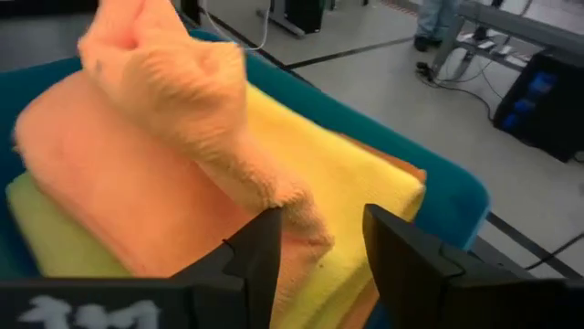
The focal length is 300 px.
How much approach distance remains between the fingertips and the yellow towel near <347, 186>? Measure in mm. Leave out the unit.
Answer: 43
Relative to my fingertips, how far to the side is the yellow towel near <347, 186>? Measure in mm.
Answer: 16 right
